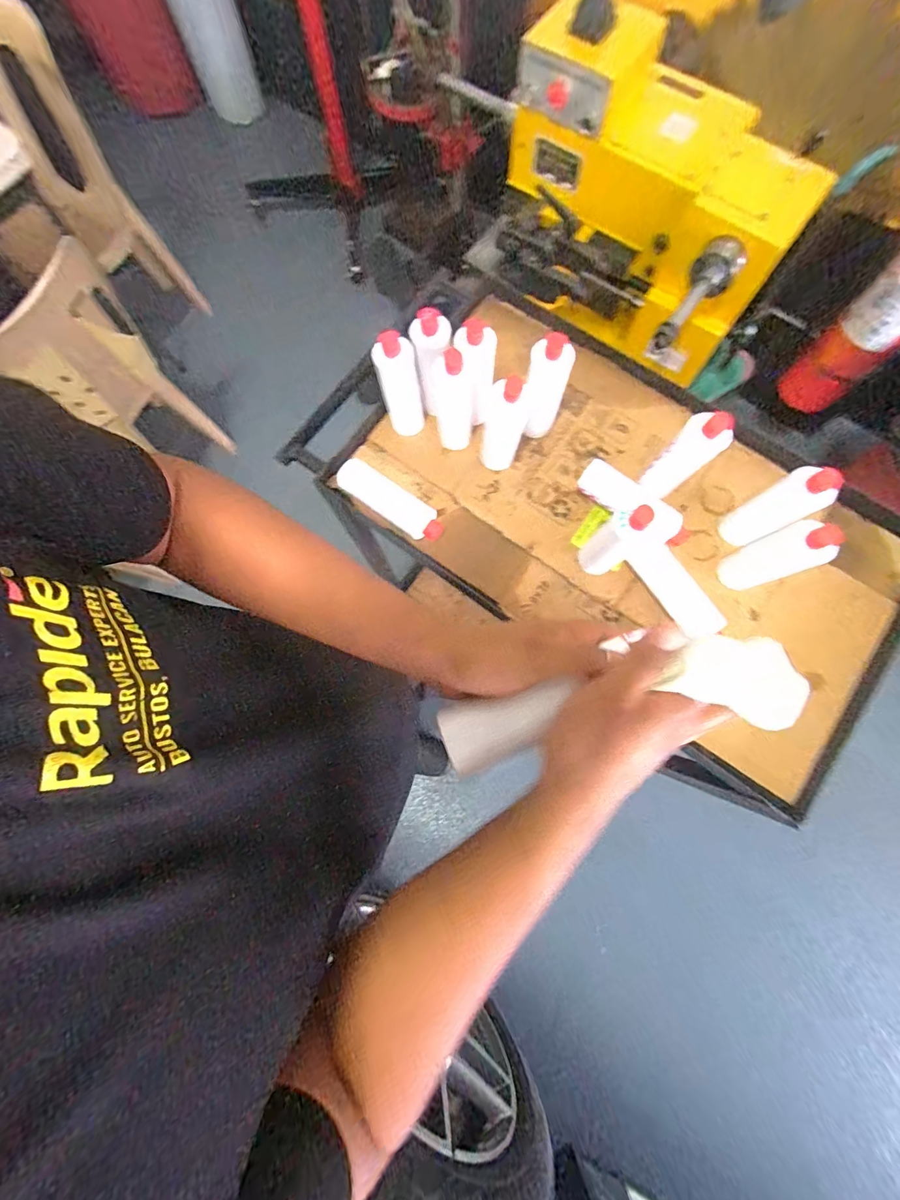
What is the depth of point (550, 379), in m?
0.572
